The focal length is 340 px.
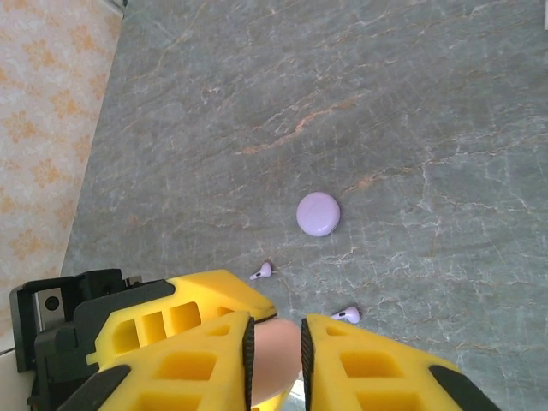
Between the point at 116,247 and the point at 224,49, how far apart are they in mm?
362

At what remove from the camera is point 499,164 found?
305 millimetres

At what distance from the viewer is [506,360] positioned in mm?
277

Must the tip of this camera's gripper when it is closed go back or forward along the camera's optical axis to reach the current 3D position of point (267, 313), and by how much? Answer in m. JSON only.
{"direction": "forward", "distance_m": 0.025}

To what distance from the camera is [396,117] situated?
36.1 centimetres

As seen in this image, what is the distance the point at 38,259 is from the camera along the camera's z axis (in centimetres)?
65.5

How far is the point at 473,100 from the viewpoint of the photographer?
12.84 inches

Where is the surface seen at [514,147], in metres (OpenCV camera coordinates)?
(0.216, -0.050, 0.302)

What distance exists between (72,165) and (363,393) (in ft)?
2.568

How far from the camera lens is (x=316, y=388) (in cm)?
7.1

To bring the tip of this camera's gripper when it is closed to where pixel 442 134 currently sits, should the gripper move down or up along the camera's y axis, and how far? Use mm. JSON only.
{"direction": "up", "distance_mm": 103}

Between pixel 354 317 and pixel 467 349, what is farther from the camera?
pixel 354 317

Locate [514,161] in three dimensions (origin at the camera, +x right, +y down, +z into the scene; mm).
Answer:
(214, -37, 300)

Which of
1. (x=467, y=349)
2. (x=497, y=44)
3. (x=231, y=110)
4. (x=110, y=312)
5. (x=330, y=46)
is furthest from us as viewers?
(x=231, y=110)

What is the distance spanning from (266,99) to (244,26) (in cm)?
13.8

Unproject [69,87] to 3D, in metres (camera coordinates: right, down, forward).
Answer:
(-0.421, -0.233, 0.672)

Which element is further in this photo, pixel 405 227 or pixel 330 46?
pixel 330 46

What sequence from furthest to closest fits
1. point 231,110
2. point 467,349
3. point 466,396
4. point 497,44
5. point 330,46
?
point 231,110, point 330,46, point 497,44, point 467,349, point 466,396

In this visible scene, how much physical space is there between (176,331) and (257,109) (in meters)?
0.380

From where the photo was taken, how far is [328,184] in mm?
386

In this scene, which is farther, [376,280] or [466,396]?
[376,280]

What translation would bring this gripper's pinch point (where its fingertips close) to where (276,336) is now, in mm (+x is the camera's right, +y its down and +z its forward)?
(-1, 9, 17)

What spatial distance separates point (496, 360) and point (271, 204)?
27.2 cm

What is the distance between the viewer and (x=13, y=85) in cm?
59.3

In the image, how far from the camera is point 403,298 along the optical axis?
32.4cm

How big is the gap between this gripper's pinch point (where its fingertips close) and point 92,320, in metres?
0.075

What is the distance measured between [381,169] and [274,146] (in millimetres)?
142
